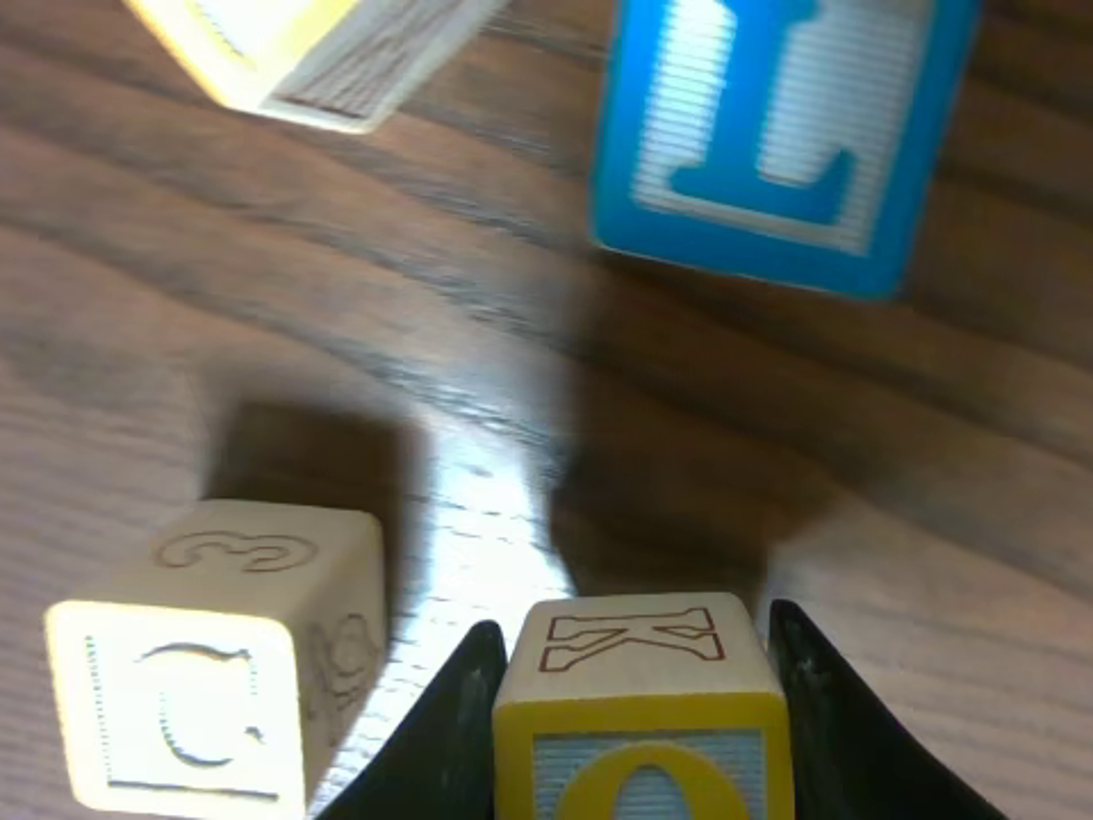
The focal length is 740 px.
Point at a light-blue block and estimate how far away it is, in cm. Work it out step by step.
Position in the image: (775, 115)
Edge pixels: (606, 96), (934, 151)
Size in the image = √((934 - 606)² + (151 - 96)²) = 333 px
Real size ≈ 3.0 cm
Distance from the camera = focal length · real size / size in the image = 740 · 3.0 / 333 = 6.7 cm
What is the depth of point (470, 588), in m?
0.114
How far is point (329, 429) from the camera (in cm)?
10.8
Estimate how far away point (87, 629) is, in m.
0.085
